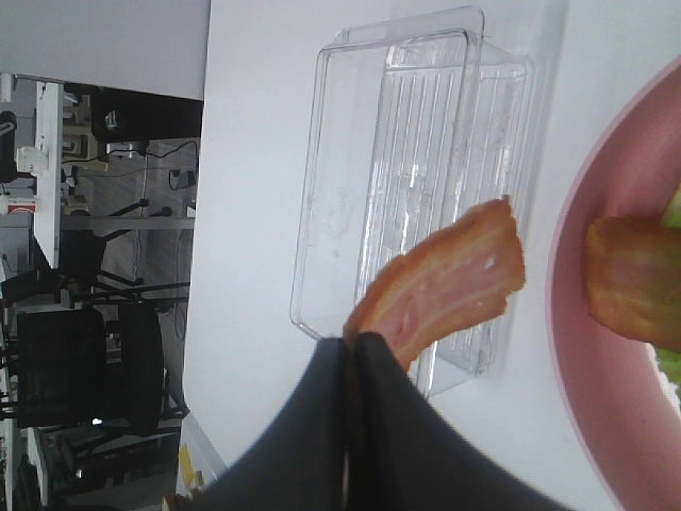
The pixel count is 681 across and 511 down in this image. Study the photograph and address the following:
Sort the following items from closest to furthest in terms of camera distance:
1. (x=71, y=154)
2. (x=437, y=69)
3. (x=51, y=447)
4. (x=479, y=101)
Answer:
(x=479, y=101), (x=437, y=69), (x=51, y=447), (x=71, y=154)

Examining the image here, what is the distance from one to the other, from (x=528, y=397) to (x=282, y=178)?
282 mm

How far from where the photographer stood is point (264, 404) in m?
0.506

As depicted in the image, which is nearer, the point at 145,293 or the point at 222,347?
the point at 222,347

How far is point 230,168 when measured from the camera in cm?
56.3

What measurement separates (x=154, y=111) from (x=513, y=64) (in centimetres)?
107.1

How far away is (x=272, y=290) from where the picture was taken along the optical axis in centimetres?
48.7

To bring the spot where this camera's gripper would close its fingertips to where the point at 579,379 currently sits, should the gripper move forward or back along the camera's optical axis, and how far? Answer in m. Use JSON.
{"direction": "forward", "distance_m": 0.095}

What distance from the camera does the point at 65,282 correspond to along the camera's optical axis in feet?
7.339

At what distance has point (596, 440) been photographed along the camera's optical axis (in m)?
0.209

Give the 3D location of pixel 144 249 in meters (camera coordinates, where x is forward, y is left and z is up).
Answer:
(3.117, 1.148, -0.080)

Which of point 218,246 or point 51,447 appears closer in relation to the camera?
point 218,246

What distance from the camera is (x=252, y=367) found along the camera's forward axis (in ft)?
1.725

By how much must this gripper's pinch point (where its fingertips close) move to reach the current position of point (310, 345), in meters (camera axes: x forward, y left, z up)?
(0.316, 0.026, -0.059)

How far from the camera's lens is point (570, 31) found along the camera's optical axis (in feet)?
0.806

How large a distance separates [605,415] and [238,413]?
1.367 feet

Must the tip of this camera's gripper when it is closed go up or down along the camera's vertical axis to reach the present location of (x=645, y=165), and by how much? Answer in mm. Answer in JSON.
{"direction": "up", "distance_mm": 58}

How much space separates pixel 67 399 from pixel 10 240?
93.4cm

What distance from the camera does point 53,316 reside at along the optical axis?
6.753 feet

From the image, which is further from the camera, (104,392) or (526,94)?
(104,392)

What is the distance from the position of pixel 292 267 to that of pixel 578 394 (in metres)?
0.281

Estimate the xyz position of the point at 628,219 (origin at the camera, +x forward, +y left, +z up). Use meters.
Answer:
(0.203, -0.108, 0.006)

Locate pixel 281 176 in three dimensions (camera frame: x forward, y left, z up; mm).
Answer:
(471, 53, 53)

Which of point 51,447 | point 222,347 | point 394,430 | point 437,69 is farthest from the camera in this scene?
point 51,447

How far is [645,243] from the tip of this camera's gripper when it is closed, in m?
0.131

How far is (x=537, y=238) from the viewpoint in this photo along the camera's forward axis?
260 millimetres

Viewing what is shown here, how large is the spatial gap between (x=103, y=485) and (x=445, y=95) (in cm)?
266.5
